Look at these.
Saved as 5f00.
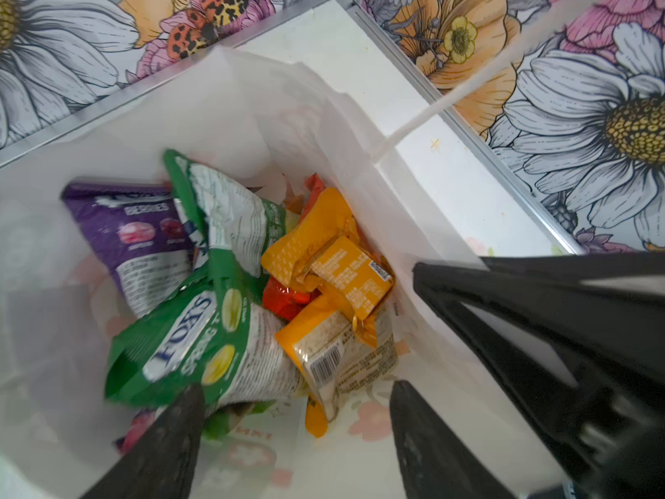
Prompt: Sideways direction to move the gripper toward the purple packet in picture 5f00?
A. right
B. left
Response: B.

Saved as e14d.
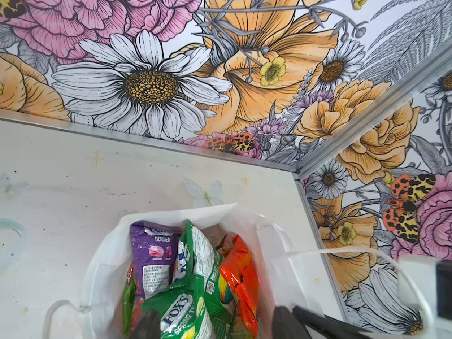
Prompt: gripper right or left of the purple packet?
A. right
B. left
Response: A.

